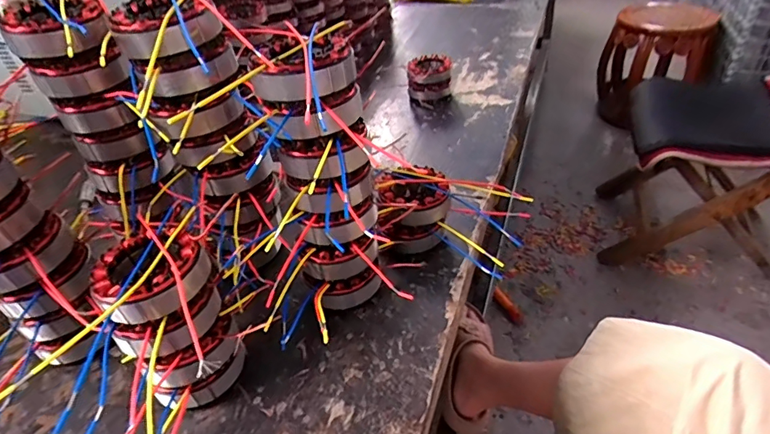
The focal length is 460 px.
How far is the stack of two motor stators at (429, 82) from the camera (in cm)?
90.4
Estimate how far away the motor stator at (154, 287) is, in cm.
38.1
